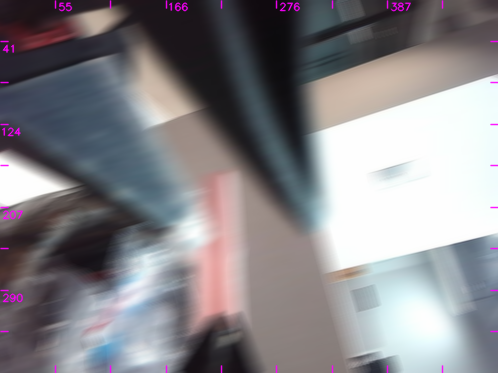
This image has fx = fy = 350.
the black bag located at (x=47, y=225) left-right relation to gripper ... left
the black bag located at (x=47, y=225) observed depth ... 6.5in
